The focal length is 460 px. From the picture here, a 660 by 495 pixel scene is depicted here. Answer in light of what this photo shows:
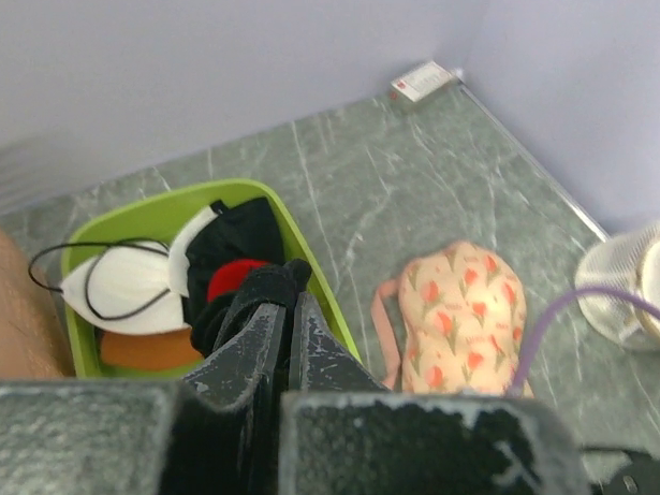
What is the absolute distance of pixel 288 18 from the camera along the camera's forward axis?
0.641 m

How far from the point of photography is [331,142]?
2.549 ft

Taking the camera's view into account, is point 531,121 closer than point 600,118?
No

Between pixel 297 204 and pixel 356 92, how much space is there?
0.260m

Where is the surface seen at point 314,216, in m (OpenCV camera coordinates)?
(-0.023, -0.047, 0.695)

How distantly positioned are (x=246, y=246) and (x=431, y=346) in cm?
25.6

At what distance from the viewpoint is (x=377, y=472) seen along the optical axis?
3.1 centimetres

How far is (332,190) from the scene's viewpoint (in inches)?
28.45

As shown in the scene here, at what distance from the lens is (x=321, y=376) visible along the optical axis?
0.268ft

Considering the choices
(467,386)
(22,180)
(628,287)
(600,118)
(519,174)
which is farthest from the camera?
(519,174)

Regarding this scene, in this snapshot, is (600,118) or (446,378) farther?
(600,118)

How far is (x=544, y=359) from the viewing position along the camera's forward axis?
0.612 meters

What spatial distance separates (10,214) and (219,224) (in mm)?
323

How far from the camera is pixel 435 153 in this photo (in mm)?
786

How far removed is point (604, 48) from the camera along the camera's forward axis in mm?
667

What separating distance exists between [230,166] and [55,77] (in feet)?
0.871

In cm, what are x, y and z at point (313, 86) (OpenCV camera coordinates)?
(-2.7, -26.6, 76.3)

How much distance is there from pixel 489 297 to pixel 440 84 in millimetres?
436

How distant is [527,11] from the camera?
29.54 inches

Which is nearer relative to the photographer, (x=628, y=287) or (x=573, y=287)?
(x=628, y=287)

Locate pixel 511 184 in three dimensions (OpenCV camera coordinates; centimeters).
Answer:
(29.7, -10.4, 76.8)

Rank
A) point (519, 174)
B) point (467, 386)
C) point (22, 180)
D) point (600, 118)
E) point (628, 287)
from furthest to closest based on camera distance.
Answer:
1. point (519, 174)
2. point (600, 118)
3. point (22, 180)
4. point (628, 287)
5. point (467, 386)

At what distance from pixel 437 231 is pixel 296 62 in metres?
0.335
